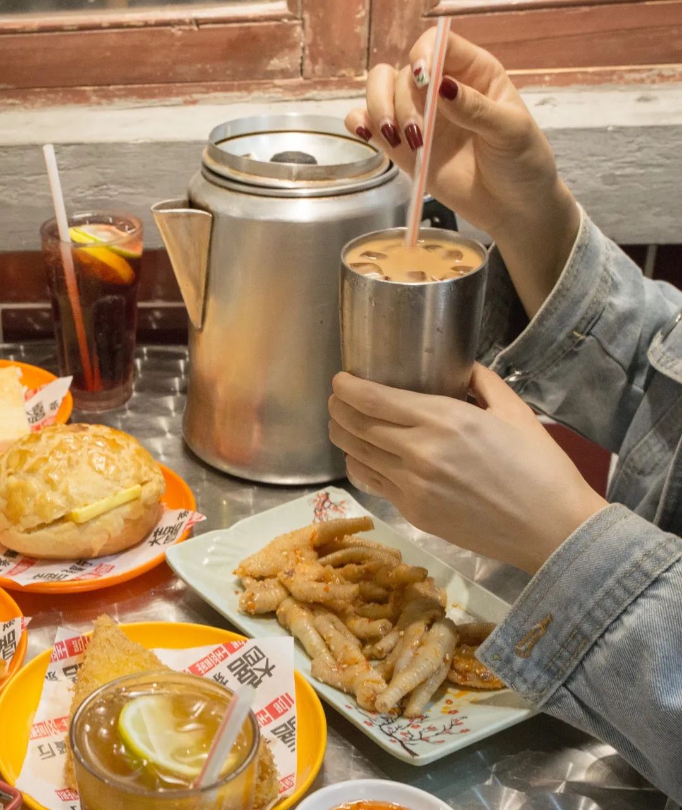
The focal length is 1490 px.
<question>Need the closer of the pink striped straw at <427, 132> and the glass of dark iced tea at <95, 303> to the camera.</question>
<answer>pink striped straw</answer>
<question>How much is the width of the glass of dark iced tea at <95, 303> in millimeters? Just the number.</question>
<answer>56</answer>
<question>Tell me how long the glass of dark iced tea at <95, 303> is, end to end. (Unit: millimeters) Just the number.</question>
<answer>132</answer>
